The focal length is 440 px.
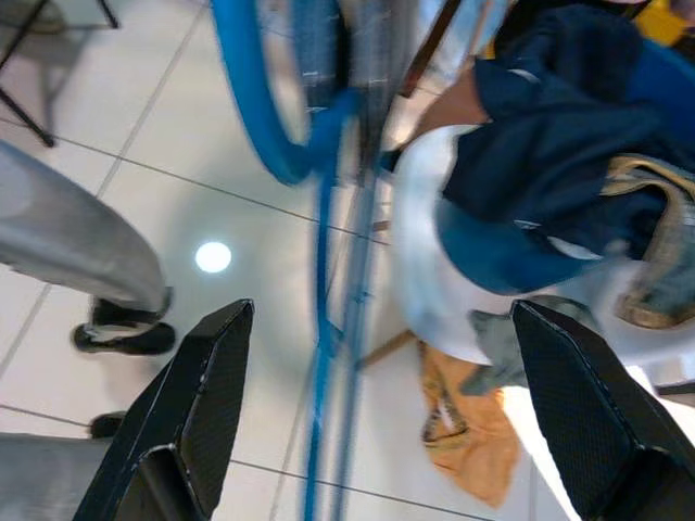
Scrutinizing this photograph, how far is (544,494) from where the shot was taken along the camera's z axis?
919mm

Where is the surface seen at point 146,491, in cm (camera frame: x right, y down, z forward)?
(-3.0, 3.6, 6.6)

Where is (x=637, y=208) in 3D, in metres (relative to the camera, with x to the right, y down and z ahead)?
(0.232, -0.034, 0.345)

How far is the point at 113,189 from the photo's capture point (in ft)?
3.188

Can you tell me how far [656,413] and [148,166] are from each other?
1.103m

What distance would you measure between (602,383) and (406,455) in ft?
2.981

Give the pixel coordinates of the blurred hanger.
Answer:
(327, 217)

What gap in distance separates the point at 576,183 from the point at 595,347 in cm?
32.1

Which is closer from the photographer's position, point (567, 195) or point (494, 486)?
point (567, 195)

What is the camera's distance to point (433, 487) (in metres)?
0.879

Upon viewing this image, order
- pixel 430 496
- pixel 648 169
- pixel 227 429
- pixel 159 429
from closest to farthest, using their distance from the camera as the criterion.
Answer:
pixel 159 429, pixel 227 429, pixel 648 169, pixel 430 496

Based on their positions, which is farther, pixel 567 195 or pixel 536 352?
pixel 567 195

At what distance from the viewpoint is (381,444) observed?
0.888m

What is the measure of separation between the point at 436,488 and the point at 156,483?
3.108ft

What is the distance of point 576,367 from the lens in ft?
0.271

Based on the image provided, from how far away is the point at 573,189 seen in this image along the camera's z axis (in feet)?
1.187

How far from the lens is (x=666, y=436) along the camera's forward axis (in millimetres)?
66

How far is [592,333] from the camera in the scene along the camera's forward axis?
0.089 metres
